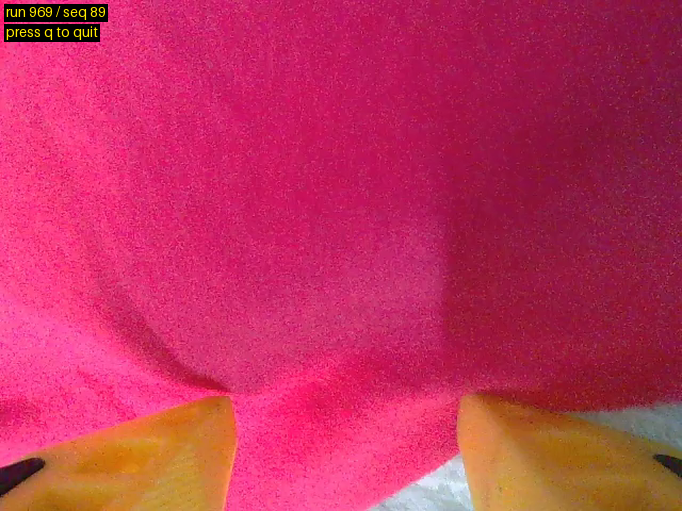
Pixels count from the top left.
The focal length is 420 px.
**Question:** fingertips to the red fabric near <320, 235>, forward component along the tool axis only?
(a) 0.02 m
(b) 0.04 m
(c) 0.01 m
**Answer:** c

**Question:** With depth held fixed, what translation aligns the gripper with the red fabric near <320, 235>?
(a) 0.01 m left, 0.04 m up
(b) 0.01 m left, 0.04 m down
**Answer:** a

